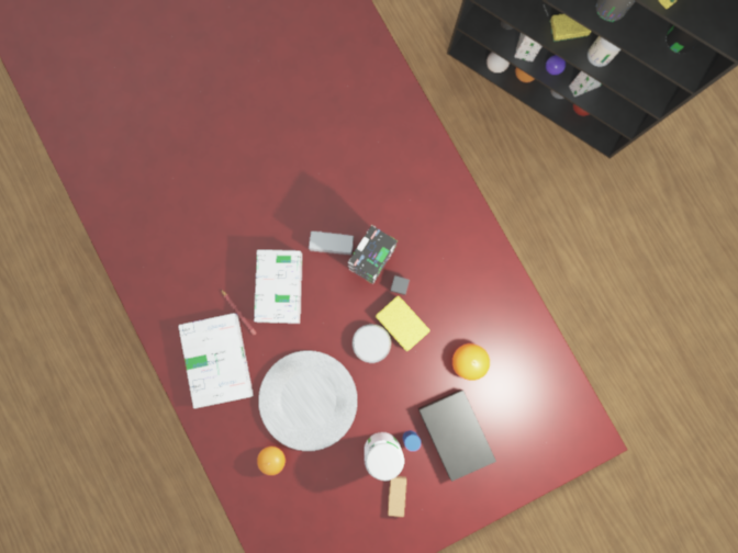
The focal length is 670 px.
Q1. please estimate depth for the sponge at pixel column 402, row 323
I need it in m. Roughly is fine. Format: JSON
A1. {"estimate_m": 1.5}

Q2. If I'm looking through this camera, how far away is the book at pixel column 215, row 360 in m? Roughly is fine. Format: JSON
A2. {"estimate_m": 1.5}

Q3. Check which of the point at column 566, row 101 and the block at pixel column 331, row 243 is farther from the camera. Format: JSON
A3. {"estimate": "point at column 566, row 101"}

